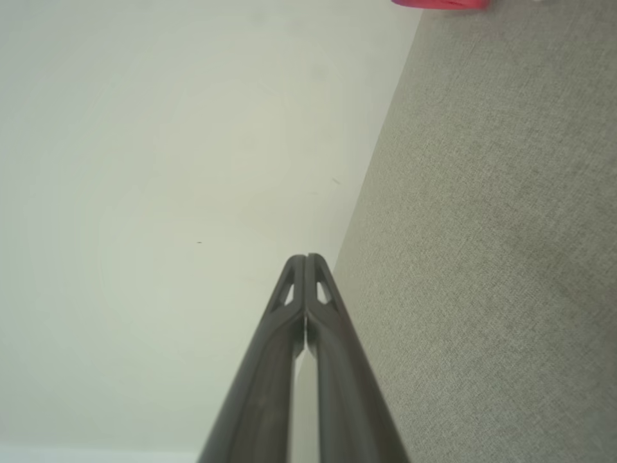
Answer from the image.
The spot at (157, 127) to the spot at (524, 40), how far (mm)? Answer: 465 millimetres
The spot at (15, 108) to the spot at (436, 148), how far (mm)? Answer: 557 millimetres
The spot at (8, 154) to the spot at (438, 46), how far (mm)? Answer: 589 millimetres
